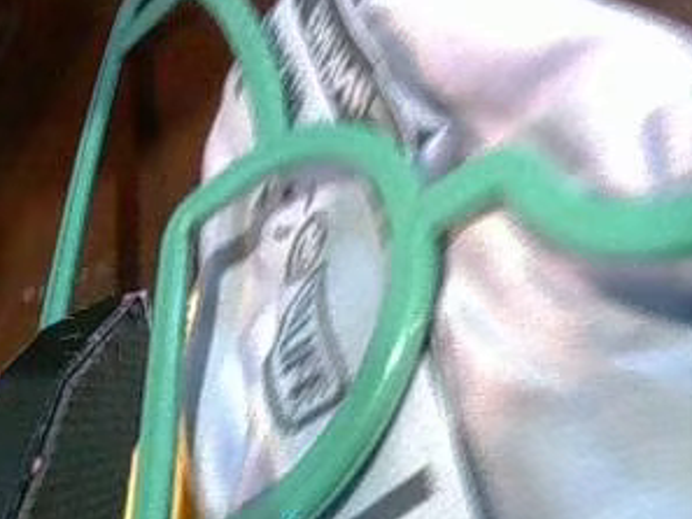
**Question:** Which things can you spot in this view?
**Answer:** There is a bent green tube or rod, shiny whitish material with grey printing, a dark textured object with a bit of yellow beside it, and a dark brown background.

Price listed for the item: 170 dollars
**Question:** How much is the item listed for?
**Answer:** The item is listed for 170 dollars.

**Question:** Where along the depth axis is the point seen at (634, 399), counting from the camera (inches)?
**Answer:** That's 4.3 inches.

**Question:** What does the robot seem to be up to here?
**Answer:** It seems to be working close to some pale printed material and a green looped frame, though the exact task isn't clear.

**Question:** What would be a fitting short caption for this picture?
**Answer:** Green looped frame against pale printed material

